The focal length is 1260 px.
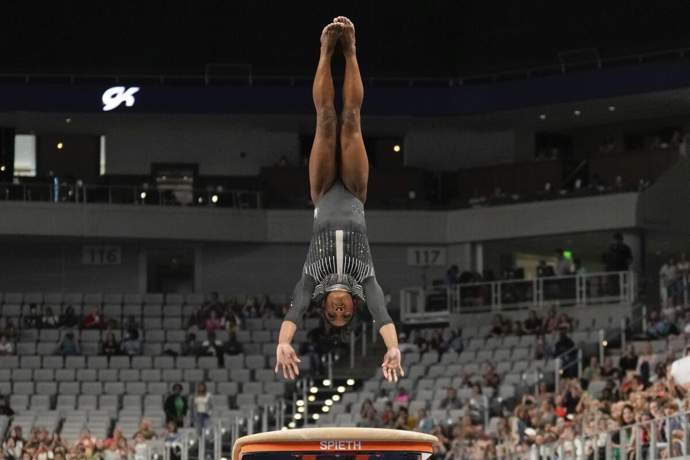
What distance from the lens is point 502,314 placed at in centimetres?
2459

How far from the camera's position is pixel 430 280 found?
29.4 metres

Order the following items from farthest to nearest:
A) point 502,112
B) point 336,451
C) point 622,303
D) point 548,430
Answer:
point 502,112, point 622,303, point 548,430, point 336,451

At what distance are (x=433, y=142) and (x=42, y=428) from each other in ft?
49.2

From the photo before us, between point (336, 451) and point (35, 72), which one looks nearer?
point (336, 451)

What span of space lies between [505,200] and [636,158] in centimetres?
299

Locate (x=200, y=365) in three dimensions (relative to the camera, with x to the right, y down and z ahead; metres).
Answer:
(-2.61, 2.44, 22.73)

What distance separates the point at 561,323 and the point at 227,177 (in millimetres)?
10060

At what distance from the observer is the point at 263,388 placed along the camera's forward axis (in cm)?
2173

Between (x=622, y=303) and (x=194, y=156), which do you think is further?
(x=194, y=156)

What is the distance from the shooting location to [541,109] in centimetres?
2791

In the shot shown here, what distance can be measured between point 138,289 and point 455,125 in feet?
27.6

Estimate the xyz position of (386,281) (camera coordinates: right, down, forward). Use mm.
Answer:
(982, 1212, 29703)

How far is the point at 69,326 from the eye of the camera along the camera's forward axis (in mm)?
24688

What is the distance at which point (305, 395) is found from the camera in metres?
21.7

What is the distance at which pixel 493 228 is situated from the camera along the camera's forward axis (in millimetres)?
28188

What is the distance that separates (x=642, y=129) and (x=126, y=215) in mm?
11978

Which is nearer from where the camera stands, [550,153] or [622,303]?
[622,303]

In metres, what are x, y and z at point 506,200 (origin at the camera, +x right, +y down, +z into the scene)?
(3.57, -0.64, 27.95)

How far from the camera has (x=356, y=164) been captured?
9.80 m

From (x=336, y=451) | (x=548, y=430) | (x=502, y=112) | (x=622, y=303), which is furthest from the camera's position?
(x=502, y=112)

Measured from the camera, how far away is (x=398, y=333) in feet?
83.3

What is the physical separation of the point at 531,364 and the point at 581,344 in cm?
97
